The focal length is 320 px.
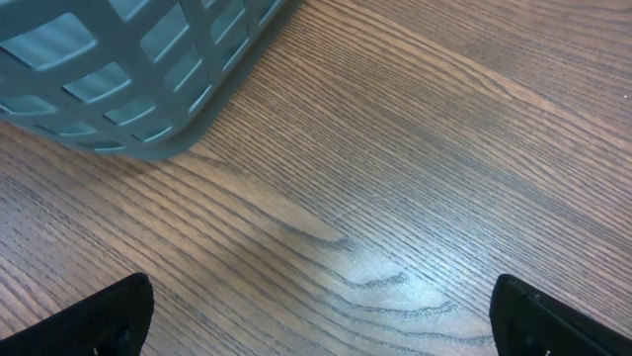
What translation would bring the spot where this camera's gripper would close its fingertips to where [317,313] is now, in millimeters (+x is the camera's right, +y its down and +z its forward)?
(1, 42, 85)

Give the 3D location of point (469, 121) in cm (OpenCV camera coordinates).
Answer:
(10.4, -4.0, 21.9)

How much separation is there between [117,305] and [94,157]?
0.558 ft

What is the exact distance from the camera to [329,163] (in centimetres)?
20.9

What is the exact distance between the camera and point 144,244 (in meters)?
0.19

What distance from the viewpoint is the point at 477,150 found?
0.696ft

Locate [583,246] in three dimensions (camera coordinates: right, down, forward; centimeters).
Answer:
(16.1, 4.1, 19.2)

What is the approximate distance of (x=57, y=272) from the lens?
0.19 m

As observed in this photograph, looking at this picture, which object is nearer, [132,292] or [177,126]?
[132,292]

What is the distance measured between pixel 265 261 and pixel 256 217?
2.7cm

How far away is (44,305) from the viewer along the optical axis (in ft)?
0.60

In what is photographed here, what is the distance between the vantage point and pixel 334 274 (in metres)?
0.19

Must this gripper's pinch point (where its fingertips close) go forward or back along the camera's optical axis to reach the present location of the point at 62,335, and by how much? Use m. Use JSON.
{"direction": "back", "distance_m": 0.032}

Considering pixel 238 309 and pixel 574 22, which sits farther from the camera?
pixel 574 22

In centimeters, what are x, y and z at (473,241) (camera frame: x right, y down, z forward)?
(9.4, 3.8, 19.3)

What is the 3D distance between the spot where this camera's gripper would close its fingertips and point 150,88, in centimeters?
10.1

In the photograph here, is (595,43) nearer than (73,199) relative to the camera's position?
No

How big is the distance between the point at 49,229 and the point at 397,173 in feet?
0.72

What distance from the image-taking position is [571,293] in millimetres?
184

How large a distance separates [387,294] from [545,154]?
0.14 m

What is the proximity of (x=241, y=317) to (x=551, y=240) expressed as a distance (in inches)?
7.50

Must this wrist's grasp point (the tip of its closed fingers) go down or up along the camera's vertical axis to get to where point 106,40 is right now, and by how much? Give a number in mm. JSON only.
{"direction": "up", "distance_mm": 78}

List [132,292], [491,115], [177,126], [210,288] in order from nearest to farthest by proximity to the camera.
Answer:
[132,292]
[177,126]
[210,288]
[491,115]

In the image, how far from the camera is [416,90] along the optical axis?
227 mm

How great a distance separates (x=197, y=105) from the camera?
16.8 centimetres

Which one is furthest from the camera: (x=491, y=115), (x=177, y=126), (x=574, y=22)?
(x=574, y=22)

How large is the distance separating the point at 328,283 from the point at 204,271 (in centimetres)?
7.3
